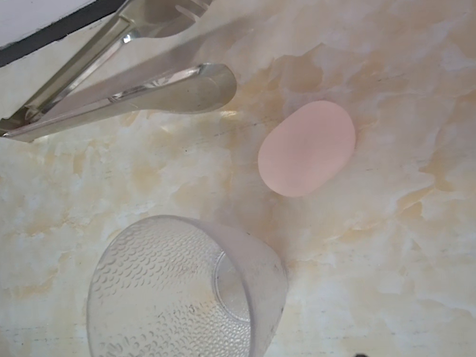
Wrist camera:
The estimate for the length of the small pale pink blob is 5.9 cm.
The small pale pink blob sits 18.2 cm from the camera.
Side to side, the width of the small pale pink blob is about 4.2 cm.
